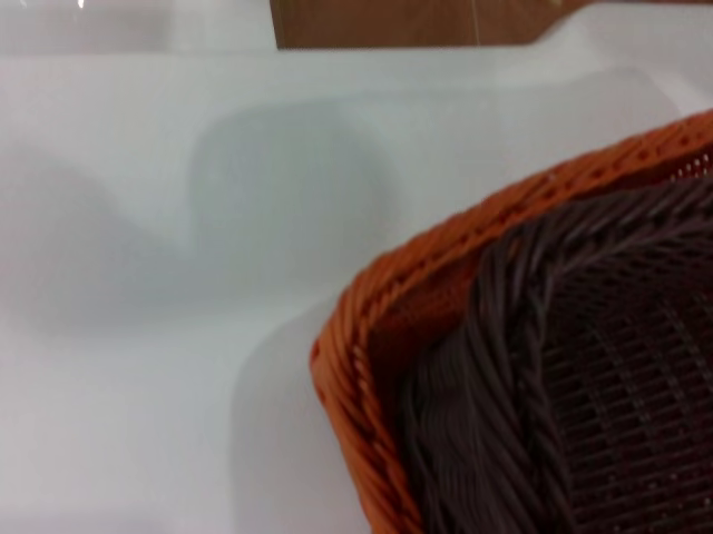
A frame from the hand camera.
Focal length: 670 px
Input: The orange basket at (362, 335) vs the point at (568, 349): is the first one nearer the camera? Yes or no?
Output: Yes.
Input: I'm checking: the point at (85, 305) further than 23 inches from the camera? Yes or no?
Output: No.
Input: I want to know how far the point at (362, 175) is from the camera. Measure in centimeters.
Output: It's 31.7 centimeters away.
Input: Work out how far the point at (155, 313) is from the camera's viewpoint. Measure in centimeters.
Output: Depth: 27.6 centimeters.
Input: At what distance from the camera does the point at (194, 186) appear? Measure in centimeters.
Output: It's 28.3 centimeters away.
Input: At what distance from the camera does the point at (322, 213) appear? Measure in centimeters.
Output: 30.8 centimeters from the camera.
